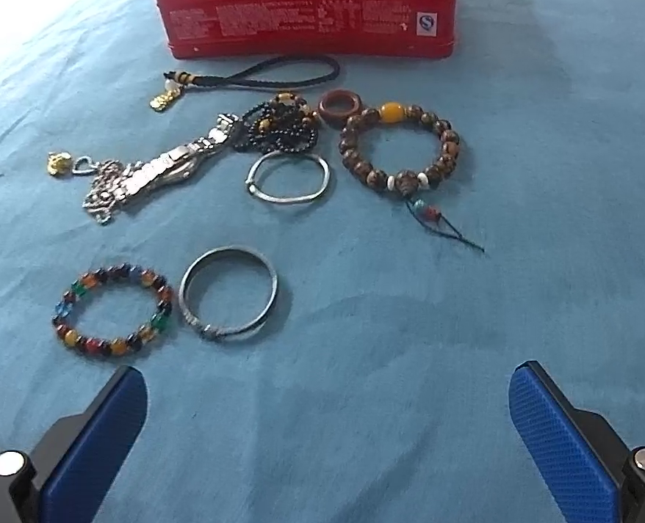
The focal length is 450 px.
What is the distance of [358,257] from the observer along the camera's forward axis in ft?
0.727

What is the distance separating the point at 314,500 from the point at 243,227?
0.143m

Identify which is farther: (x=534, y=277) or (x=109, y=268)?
(x=109, y=268)

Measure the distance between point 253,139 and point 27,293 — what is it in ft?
0.562

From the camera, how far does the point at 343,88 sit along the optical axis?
0.995 ft

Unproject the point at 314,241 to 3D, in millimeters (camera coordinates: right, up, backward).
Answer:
(-4, 10, -230)

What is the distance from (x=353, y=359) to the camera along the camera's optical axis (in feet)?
0.629

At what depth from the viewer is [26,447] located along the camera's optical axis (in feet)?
0.570

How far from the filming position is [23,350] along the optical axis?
0.678ft

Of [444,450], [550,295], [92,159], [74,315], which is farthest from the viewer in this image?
[92,159]

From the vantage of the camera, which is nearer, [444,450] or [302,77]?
[444,450]

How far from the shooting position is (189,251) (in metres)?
0.234

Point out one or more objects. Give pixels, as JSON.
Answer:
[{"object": "brown bead bracelet", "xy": [397, 148]}, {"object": "thin silver ring bangle", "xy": [287, 177]}, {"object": "wooden ring", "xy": [339, 104]}, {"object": "black cord pendant", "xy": [247, 76]}, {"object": "multicolour bead bracelet", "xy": [110, 299]}]

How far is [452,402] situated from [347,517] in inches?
2.51

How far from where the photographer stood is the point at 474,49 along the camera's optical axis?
324mm

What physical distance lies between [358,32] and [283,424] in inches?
11.09

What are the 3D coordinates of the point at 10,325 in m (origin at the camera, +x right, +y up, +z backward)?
(-0.182, -0.040, -0.217)

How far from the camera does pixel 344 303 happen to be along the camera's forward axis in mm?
208
